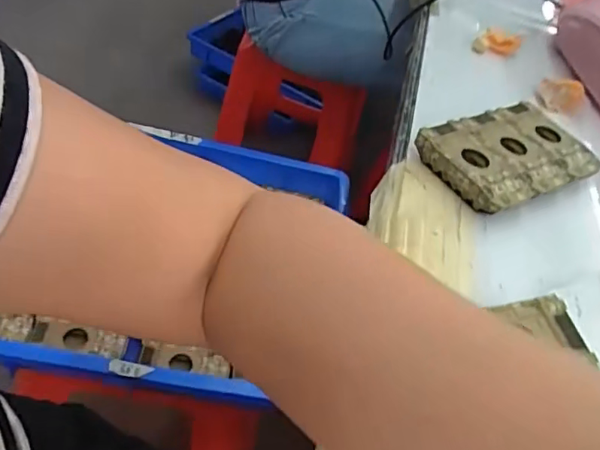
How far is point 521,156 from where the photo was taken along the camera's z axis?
1.506 ft

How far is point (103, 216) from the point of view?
0.611 ft

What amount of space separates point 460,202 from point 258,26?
72.9 centimetres

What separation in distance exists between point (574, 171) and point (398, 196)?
0.509 feet

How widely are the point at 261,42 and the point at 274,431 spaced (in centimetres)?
74.6

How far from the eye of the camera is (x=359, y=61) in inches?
40.41

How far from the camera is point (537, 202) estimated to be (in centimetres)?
45.3

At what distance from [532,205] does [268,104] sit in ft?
3.649

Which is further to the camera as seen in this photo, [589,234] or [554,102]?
[554,102]

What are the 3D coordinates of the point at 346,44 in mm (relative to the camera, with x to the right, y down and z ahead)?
(84, -329, 980)

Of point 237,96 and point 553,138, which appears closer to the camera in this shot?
point 553,138

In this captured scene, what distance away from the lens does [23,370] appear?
55.8 centimetres

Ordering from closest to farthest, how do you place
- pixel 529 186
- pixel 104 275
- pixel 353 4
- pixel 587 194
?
pixel 104 275 < pixel 529 186 < pixel 587 194 < pixel 353 4

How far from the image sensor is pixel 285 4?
3.302ft

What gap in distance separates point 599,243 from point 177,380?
0.409 m

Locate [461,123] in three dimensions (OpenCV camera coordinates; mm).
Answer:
(141, -88, 471)

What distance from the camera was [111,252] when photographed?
19.7 centimetres

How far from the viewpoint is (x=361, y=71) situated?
1069 mm

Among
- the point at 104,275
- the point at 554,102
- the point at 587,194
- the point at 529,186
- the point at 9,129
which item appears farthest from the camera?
the point at 554,102

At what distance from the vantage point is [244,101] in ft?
4.723

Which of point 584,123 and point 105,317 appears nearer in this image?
point 105,317

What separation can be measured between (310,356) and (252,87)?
122.8 cm

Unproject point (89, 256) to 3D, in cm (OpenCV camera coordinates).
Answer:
(-7.6, 1.2, 19.5)
